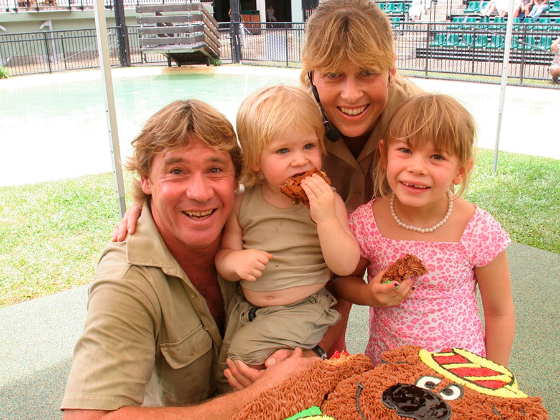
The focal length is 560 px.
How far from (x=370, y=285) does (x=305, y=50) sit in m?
0.95

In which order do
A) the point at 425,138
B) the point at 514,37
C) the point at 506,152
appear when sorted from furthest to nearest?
the point at 514,37
the point at 506,152
the point at 425,138

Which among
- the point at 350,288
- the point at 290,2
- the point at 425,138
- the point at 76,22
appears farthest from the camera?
the point at 290,2

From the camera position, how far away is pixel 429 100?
5.94 ft

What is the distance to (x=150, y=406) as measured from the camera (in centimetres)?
203

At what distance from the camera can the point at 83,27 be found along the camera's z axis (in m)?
25.9

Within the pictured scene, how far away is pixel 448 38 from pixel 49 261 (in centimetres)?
1488

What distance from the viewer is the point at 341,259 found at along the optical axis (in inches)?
72.9

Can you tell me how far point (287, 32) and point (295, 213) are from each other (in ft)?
60.2

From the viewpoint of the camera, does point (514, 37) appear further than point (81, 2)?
No

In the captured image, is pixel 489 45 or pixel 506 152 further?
pixel 489 45

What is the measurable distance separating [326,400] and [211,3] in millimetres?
29957

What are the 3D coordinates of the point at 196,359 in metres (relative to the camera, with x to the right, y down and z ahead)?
(-0.30, 0.54, 2.04)

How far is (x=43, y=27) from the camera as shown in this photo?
24.3m

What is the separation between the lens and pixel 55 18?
2488 cm

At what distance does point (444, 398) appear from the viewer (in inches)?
49.9

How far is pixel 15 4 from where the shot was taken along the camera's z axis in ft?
79.7

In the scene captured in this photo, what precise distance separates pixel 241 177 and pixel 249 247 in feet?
0.86

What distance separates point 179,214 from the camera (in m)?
1.93

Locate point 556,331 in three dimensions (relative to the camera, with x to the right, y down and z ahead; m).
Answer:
(1.76, 0.78, 3.47)

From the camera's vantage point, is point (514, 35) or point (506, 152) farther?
point (514, 35)

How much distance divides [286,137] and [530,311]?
266 centimetres

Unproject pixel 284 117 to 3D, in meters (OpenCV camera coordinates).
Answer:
(0.02, -0.31, 1.89)
